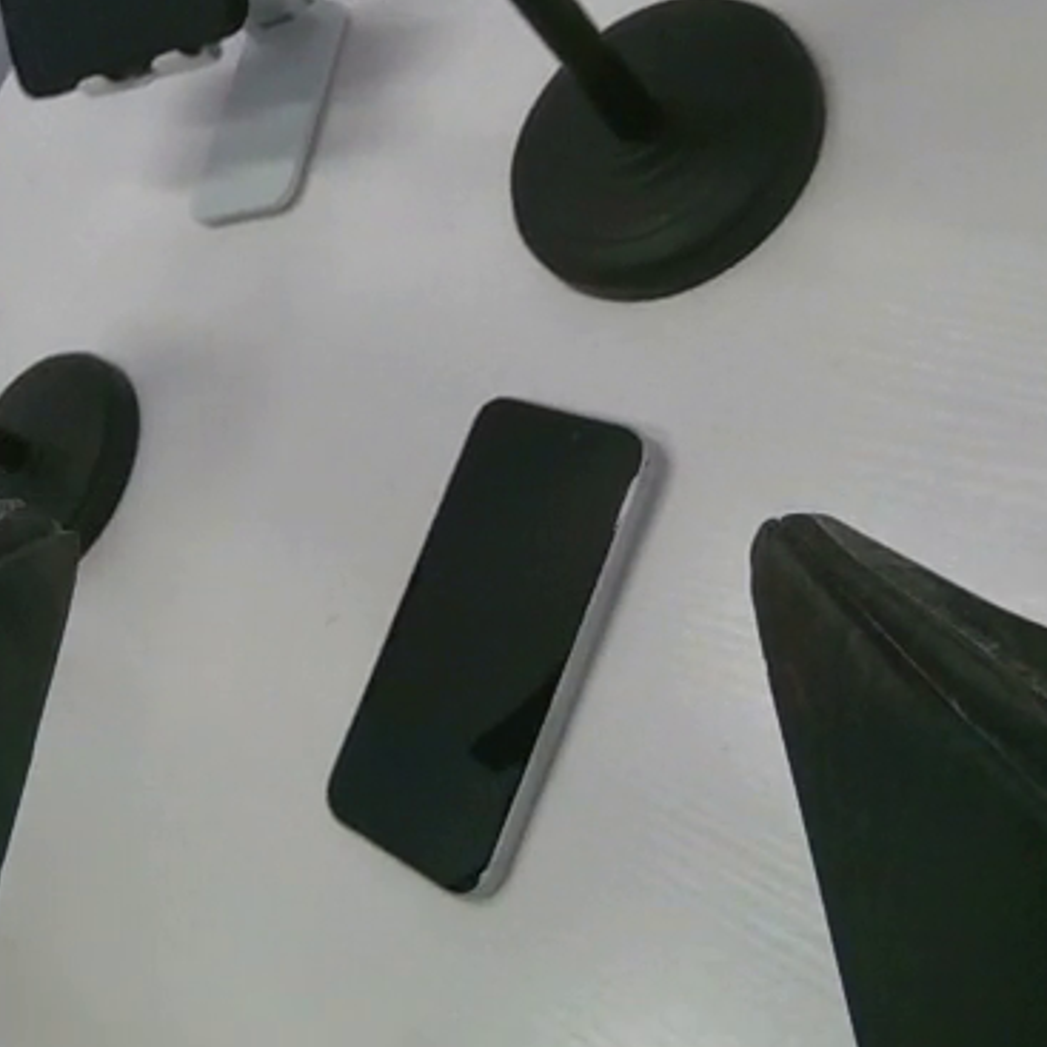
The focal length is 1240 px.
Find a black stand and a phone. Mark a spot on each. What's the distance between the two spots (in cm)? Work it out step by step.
Black stand: at (668, 141), depth ≈ 39.9 cm
Phone: at (526, 546), depth ≈ 38.1 cm
Offset across the image ≈ 13.7 cm
Depth offset = 39.9 - 38.1 = 1.8 cm
Distance = sqrt(offset across the image^2 + depth offset^2) = sqrt(13.7^2 + 1.8^2) = 13.8 cm
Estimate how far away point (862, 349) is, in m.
0.348
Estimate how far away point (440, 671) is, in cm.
38.1
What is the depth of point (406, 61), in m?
0.530
